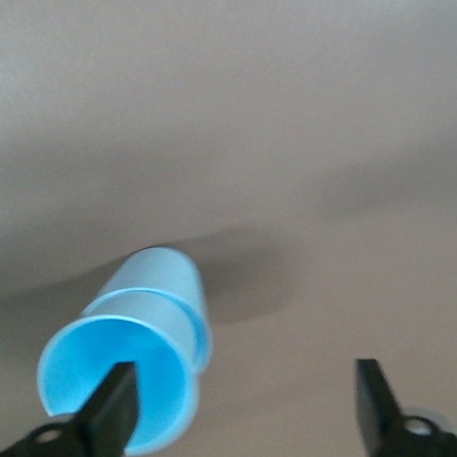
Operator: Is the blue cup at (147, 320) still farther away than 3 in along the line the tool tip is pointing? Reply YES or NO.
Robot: NO
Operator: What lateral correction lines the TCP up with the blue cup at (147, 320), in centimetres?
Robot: left by 5.0
